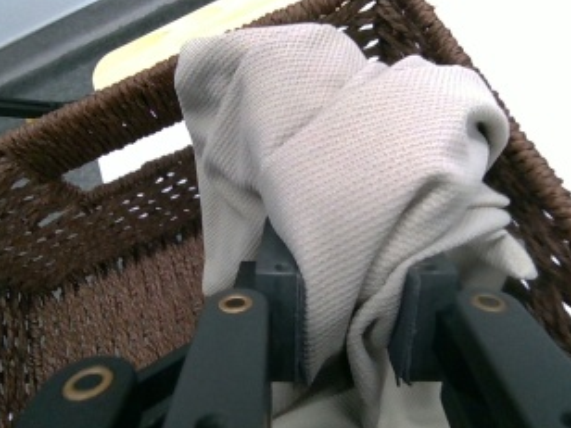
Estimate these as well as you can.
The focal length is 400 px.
### Are the camera and the spot at pixel (23, 167) separated by more than 7cm?
Yes.

### Are the camera and the spot at pixel (245, 402) separated by more than 3cm?
Yes.

### Are the camera and the spot at pixel (158, 34) separated by more than 70cm?
No.

### Are the camera and the spot at pixel (532, 260) separated by more than 20cm?
No.

### Are the camera and the spot at pixel (353, 367) separated by more than 5cm?
Yes.

### Are the camera and the spot at pixel (177, 180) separated by more than 31cm?
No.

### Compute the depth of the spot at pixel (312, 310) in camera coordinates.
8.0cm.

